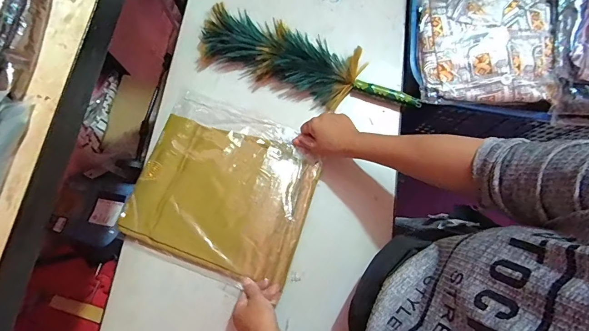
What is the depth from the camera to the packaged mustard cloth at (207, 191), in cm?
59.4
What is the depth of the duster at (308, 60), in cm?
63.5
